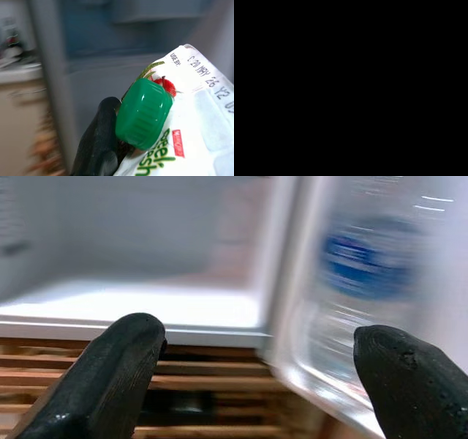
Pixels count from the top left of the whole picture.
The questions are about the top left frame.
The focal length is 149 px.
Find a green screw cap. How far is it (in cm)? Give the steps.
Pixel: (143, 113)
Endpoints: (129, 143), (156, 84)
Size in the image = √((156 − 129)² + (143 − 84)²) = 65 px
True size ≈ 2.8 cm
Depth = focal length × true size ÷ size in the image = 149 × 2.8 ÷ 65 = 6.4 cm
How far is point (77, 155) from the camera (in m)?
0.07
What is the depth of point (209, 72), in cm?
6.8
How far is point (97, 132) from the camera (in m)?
0.06
